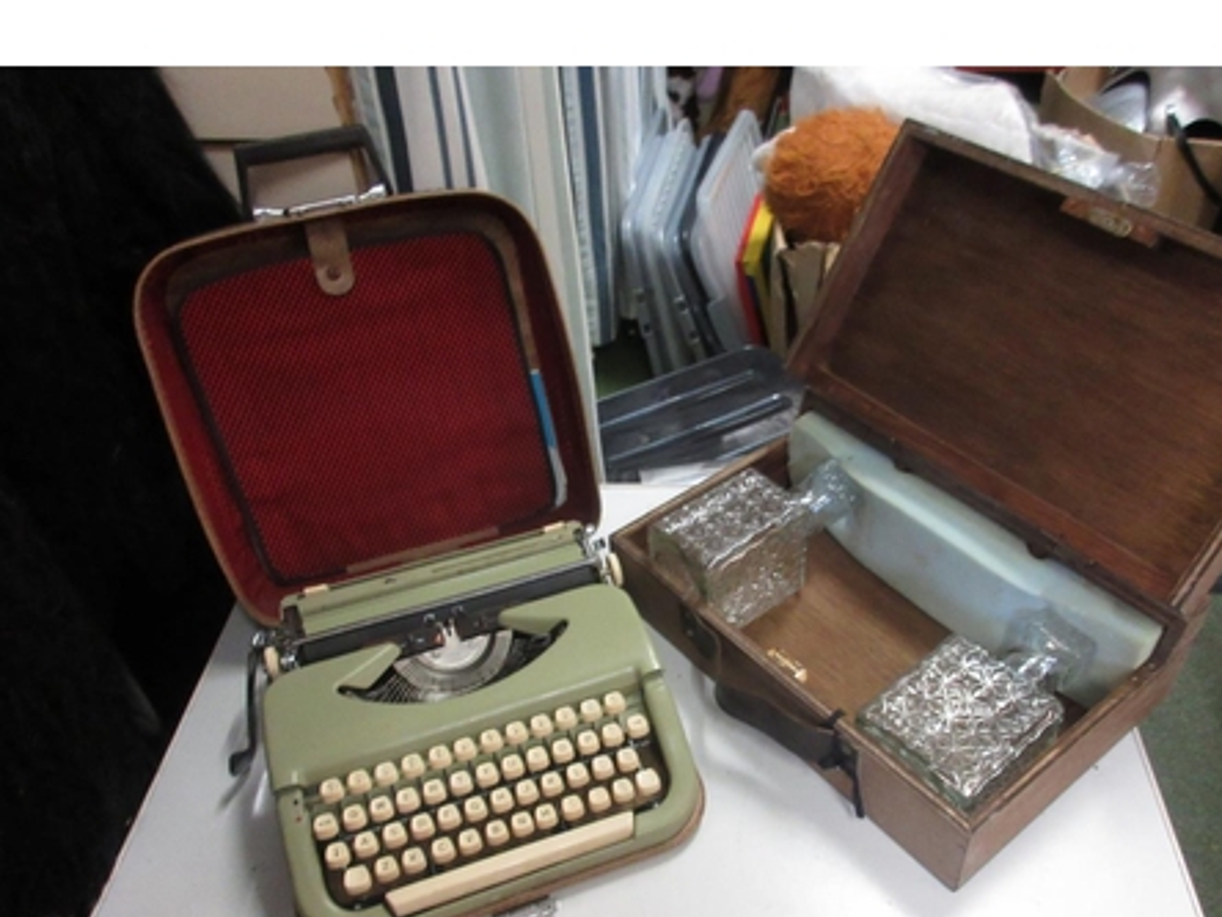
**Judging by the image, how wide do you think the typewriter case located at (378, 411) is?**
Approximately 26.4 centimeters.

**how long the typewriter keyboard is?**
Approximately 21.1 centimeters.

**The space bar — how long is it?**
Approximately 15.2 centimeters.

